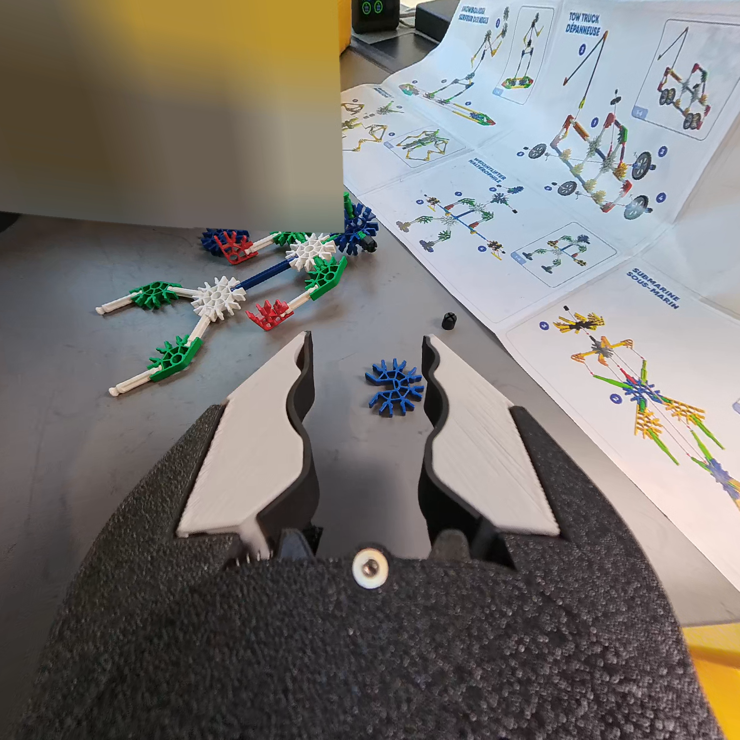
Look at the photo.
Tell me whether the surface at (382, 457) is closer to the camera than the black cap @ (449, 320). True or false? true
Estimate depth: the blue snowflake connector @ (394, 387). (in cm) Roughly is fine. about 19 centimetres
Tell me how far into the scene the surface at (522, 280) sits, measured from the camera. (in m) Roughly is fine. about 0.24 metres
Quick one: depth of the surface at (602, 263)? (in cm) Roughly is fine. about 24 centimetres
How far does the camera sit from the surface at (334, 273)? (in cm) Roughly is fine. about 21 centimetres
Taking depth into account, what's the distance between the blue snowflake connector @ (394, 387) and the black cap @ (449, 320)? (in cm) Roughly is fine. about 6 centimetres
